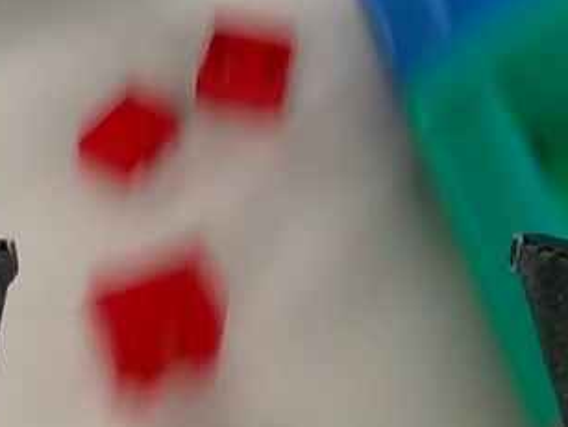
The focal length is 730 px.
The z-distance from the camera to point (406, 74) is 0.248 meters.
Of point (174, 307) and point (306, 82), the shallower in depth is point (174, 307).
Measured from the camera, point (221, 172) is 0.265 meters away.
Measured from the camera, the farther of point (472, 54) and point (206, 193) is point (206, 193).
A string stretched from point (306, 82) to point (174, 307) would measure 0.143 meters.
